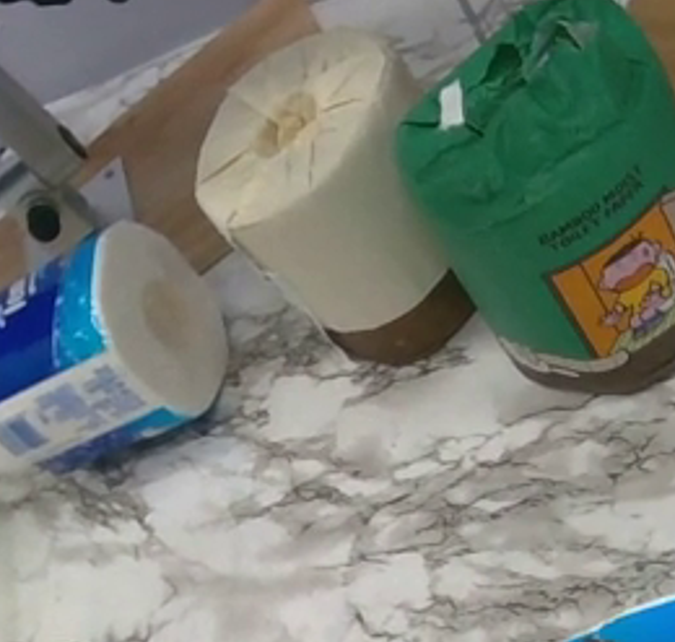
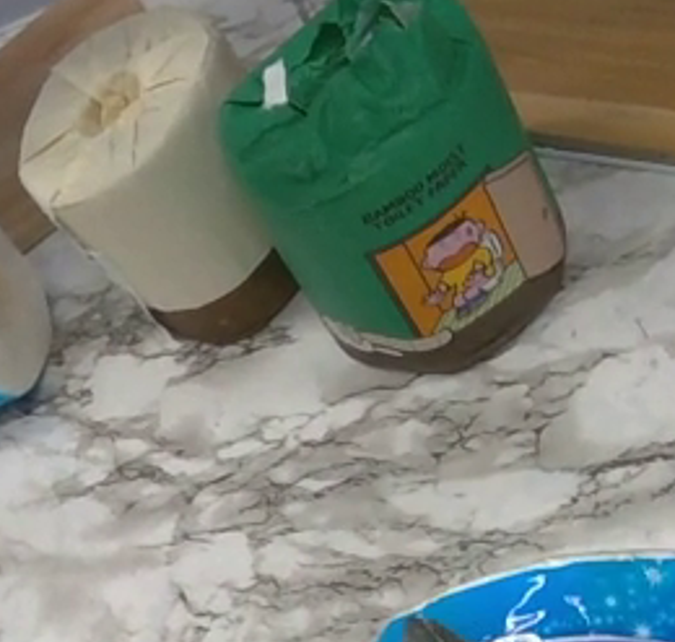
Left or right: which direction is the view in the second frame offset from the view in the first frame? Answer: Right
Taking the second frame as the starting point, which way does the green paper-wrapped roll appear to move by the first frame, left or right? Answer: Right
